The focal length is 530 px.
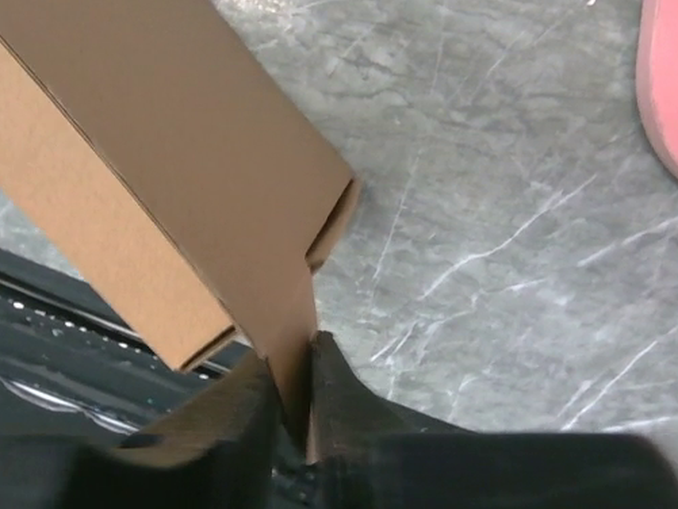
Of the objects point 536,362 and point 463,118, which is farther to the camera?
point 536,362

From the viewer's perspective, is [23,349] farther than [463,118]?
Yes

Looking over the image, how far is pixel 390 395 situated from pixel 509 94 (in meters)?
0.213

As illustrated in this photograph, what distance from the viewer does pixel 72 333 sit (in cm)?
37.2

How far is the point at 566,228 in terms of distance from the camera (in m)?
0.344

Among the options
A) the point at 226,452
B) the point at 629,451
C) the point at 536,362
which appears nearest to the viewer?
the point at 629,451

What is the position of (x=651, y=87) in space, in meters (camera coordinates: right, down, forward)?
(0.169, -0.090, 0.297)

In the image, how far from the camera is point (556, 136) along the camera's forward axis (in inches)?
13.01

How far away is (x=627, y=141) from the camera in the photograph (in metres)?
0.330

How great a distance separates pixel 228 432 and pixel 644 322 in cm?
35.7

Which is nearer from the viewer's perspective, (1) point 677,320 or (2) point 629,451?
(2) point 629,451

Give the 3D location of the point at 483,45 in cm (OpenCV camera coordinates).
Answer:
(8.4, -12.2, 31.9)

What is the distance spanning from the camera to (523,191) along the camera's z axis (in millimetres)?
339

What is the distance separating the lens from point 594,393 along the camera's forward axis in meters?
0.371

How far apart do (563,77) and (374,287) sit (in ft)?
0.558

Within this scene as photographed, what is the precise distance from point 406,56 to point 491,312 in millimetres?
172

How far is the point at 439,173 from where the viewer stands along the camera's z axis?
338 mm

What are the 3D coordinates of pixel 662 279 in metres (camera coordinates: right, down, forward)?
(0.209, 0.016, 0.351)

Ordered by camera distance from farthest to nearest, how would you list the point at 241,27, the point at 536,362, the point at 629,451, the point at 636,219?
the point at 536,362, the point at 636,219, the point at 241,27, the point at 629,451

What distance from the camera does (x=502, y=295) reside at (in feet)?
1.168

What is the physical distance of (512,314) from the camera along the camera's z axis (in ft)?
1.178

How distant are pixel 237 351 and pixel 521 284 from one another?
0.199 meters

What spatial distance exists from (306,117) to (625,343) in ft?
0.850
